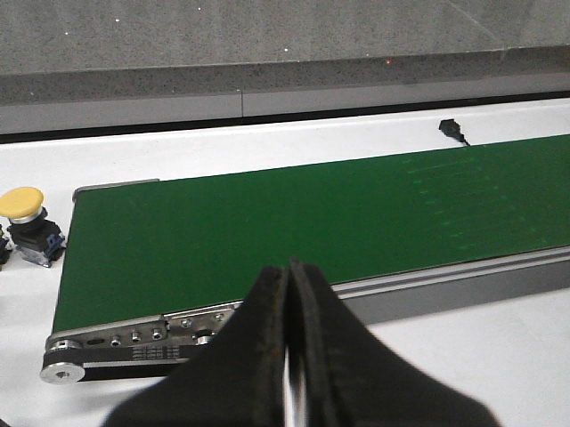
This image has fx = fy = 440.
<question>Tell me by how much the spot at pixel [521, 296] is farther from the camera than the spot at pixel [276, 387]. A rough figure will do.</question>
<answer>36 centimeters</answer>
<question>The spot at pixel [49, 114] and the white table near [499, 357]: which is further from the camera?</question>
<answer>The spot at pixel [49, 114]</answer>
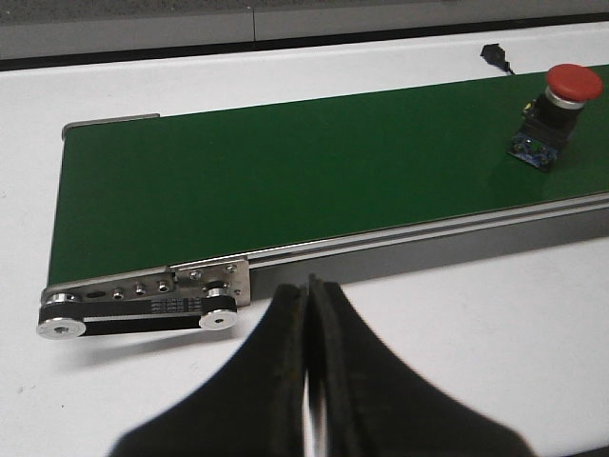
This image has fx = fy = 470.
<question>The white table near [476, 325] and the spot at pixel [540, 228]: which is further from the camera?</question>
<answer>The spot at pixel [540, 228]</answer>
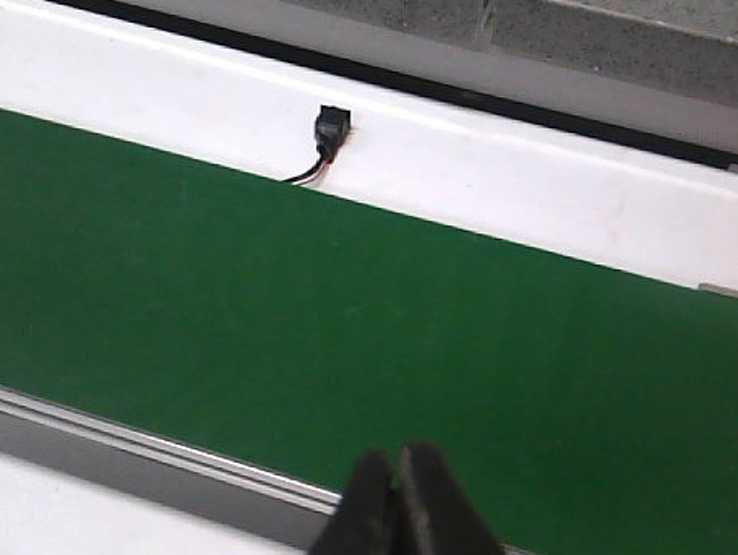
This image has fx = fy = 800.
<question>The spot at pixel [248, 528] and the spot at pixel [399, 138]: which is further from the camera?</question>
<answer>The spot at pixel [399, 138]</answer>
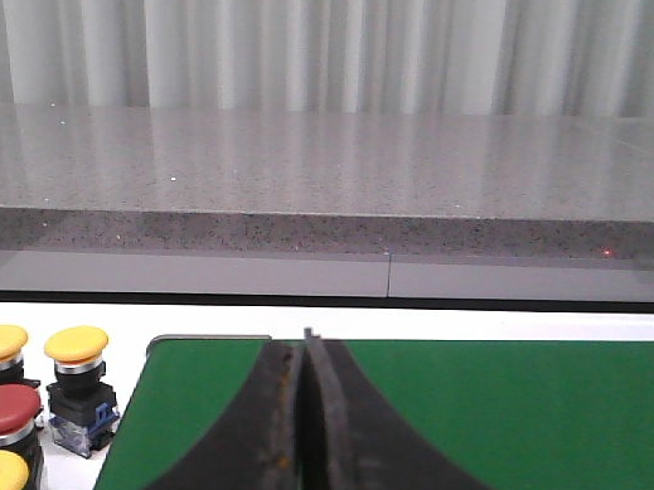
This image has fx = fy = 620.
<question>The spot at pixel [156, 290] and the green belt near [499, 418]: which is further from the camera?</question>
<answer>The spot at pixel [156, 290]</answer>
